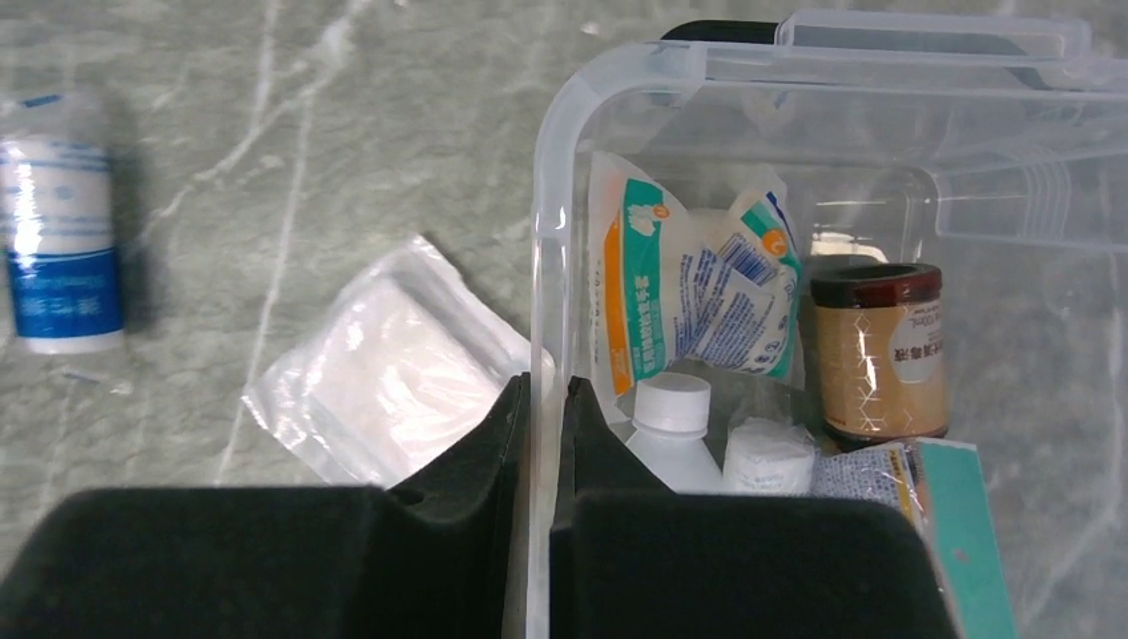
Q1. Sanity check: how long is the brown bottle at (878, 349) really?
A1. Around 6.4 cm long.

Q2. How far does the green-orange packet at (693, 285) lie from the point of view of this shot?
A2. The green-orange packet at (693, 285) sits about 19.0 cm away.

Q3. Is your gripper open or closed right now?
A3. Nearly closed, around the bin's rim

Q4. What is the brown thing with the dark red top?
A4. A bottle or jar

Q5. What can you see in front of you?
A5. My gripper is at the rim of a clear plastic bin holding bottles and packets, with a white packet and a blue-and-white item lying outside it on a grey marbled surface.

